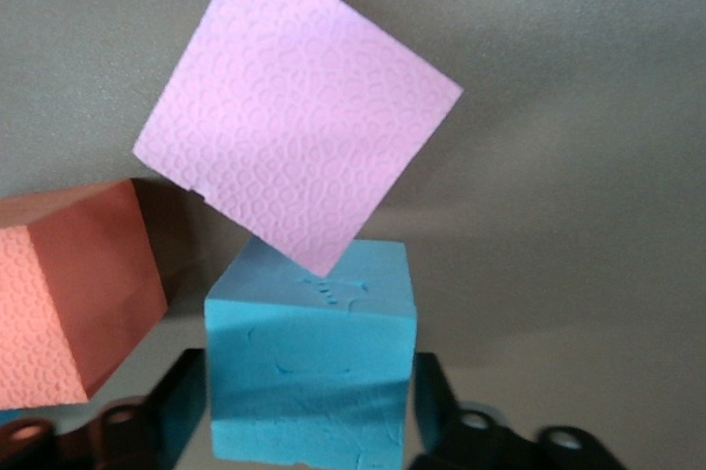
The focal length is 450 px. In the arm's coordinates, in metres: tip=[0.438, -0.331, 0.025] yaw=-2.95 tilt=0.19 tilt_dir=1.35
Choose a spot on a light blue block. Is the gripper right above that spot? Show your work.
Light blue block: at (309, 364)
Spot straight below the gripper: (309, 382)
Gap right in the picture ≈ 0.004 m
Gap up in the picture ≈ 0.025 m
Picture right, in the arm's axes = (cos(yaw), sin(yaw)) = (cos(-2.95), sin(-2.95)) = (-0.982, -0.190)
Picture up, in the arm's axes = (-sin(yaw), cos(yaw)) = (0.190, -0.982)
Move = gap right × picture right + gap up × picture up = 0.004 × (-0.982, -0.190) + 0.025 × (0.190, -0.982) = (0.001, -0.025) m
Goal = tip + move = (0.438, -0.331) + (0.001, -0.025) = (0.439, -0.356) m
Length of the move = √(0.001² + (-0.025)²) = 0.025 m
Lined up (within 0.02 m)? 0.025 ≥ 0.02, so no
